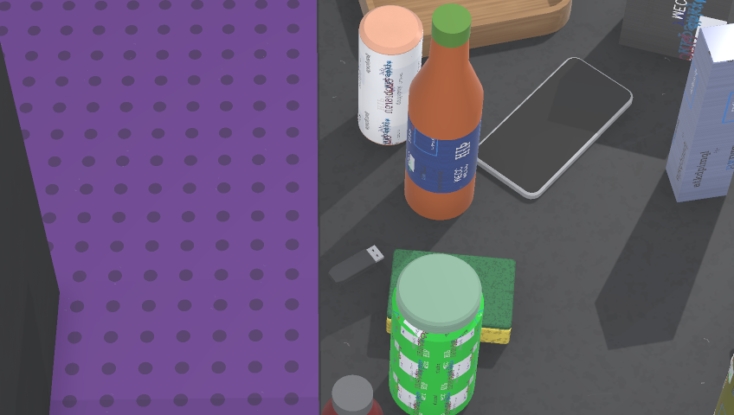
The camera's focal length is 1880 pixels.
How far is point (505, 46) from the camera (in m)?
1.717
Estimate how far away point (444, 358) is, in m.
1.413
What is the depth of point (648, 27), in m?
1.689
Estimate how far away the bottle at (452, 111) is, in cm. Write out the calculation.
True span ≈ 5.9 cm
Edges: (408, 109), (481, 113)
Span in pixels = √((481 − 408)² + (113 − 109)²) = 73 px
Depth = focal length × true span ÷ span in pixels = 1880 × 5.9 ÷ 73 = 151.9 cm
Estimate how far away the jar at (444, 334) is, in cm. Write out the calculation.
True span ≈ 6.6 cm
Edges: (391, 332), (479, 336)
Span in pixels = √((479 − 391)² + (336 − 332)²) = 88 px
Depth = focal length × true span ÷ span in pixels = 1880 × 6.6 ÷ 88 = 141.0 cm
